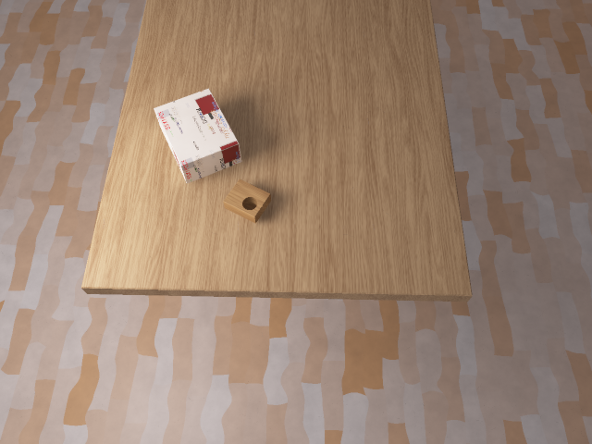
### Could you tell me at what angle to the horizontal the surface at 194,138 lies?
Approximately 0°.

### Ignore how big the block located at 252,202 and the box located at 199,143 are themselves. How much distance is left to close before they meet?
Approximately 4 cm.

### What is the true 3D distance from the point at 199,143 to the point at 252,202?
Approximately 13 cm.

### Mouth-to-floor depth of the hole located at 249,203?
Approximately 2 cm.

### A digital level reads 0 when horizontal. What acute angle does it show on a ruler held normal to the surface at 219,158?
Approximately 0°.

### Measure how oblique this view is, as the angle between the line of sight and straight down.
Approximately 28°.

